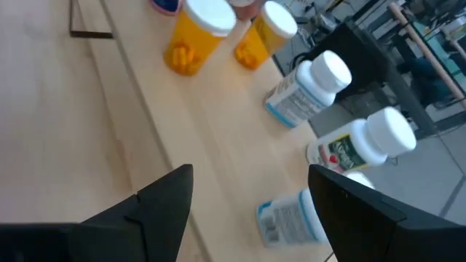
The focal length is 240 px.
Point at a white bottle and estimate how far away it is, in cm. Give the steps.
Pixel: (292, 217)
Opposite edges: (280, 198), (297, 244)
Size in the image = sqrt((297 - 280)**2 + (244 - 198)**2) = 49 px
Physical size ~ 3.4 cm
Depth = focal length * physical size / size in the image = 240 * 3.4 / 49 = 16.7 cm
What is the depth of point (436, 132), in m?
2.210
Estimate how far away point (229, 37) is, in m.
0.297
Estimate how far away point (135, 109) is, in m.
0.346
